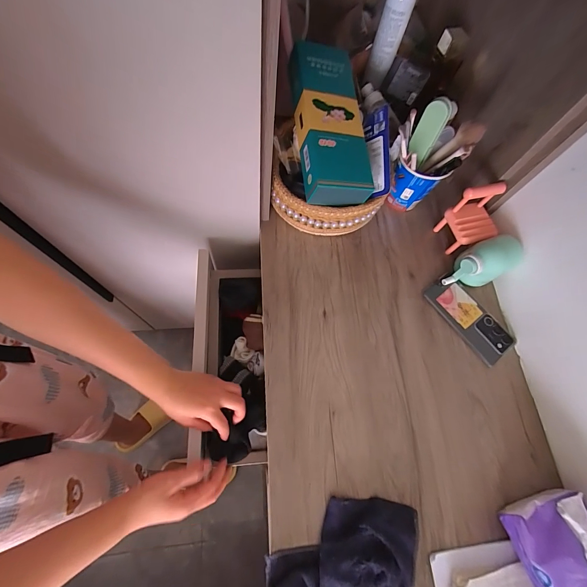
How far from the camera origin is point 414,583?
1.267ft

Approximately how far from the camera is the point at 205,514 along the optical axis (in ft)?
3.10

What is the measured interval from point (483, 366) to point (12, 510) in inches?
29.33

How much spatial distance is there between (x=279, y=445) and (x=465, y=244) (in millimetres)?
442

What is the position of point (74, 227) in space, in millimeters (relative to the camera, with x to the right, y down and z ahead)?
(-364, -110, 509)

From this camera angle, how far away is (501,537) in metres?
0.41

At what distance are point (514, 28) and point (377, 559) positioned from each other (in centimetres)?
76.0

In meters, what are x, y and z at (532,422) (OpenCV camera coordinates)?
(0.372, 0.201, 0.476)

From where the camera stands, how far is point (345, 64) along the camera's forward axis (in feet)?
1.53

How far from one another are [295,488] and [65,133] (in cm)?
56.7

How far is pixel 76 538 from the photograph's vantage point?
32.7cm

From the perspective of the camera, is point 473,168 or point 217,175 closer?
point 217,175

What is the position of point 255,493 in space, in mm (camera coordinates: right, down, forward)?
(-120, 637, 977)

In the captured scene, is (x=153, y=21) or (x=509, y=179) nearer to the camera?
(x=153, y=21)

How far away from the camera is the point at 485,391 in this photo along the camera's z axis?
1.602 ft

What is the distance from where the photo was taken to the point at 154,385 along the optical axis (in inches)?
15.74

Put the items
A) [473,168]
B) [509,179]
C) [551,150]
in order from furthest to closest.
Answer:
[473,168]
[509,179]
[551,150]

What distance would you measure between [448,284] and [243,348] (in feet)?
1.24

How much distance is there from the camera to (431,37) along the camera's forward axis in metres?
0.64

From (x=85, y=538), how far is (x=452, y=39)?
0.89m

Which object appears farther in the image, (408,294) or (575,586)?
(408,294)

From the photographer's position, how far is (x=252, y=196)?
1.733 feet

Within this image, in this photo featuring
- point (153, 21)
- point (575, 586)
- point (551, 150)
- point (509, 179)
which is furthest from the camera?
point (509, 179)
